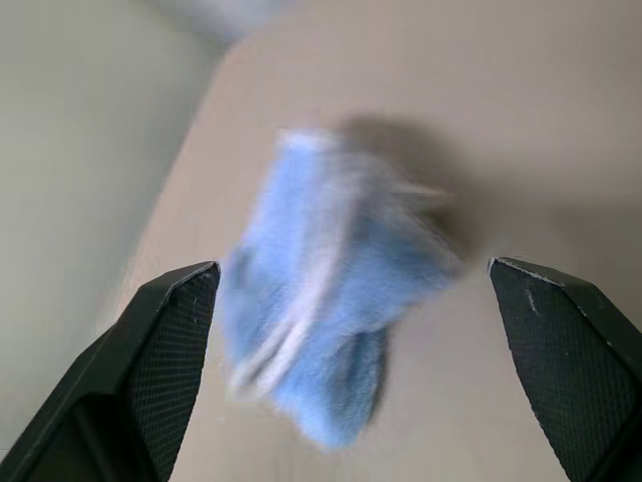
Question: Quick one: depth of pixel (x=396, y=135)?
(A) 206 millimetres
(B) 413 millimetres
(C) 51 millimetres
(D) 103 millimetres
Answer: A

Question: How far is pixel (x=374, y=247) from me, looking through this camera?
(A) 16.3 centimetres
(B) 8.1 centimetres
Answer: A

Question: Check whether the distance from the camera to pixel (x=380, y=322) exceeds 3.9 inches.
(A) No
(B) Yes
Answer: B

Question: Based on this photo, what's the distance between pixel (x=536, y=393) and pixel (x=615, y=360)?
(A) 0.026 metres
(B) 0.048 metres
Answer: A

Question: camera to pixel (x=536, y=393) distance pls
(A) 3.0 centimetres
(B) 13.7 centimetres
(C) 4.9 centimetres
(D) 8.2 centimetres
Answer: D

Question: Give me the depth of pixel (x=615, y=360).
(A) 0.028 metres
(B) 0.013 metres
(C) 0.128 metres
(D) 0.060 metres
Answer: D

